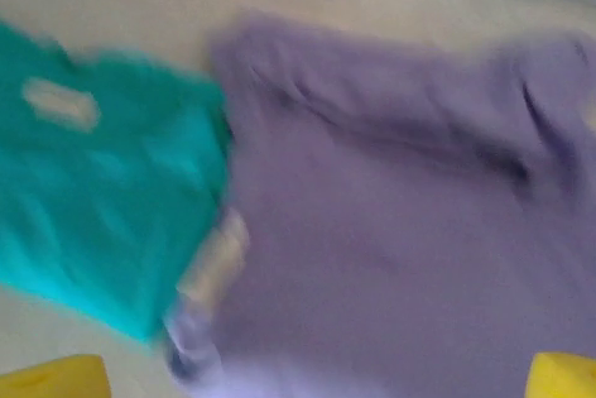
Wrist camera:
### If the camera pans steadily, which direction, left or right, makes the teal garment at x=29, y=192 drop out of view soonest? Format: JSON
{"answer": "right"}

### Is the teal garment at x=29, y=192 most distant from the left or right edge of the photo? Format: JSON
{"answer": "right"}

